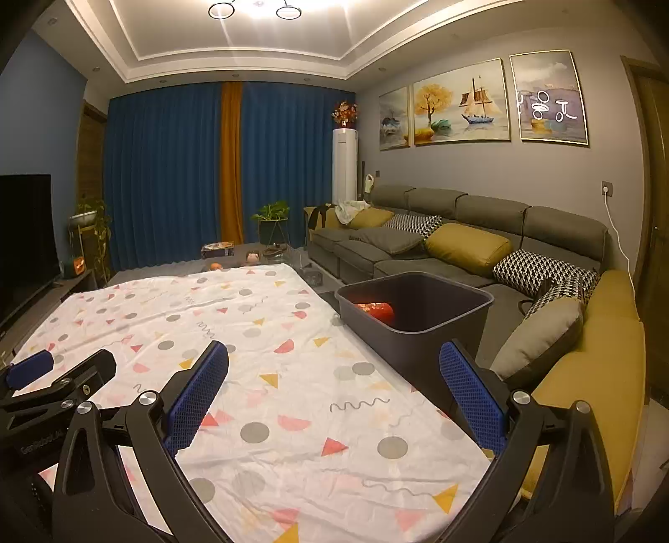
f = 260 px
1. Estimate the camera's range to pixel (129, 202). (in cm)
248.4 cm.
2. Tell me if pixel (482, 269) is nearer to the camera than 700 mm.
Nope.
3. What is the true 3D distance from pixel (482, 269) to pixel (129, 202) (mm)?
3818 mm.
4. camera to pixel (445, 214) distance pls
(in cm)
205.7 cm.
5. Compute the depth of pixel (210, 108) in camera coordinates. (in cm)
259.7 cm.
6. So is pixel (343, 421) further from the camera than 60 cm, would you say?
Nope.
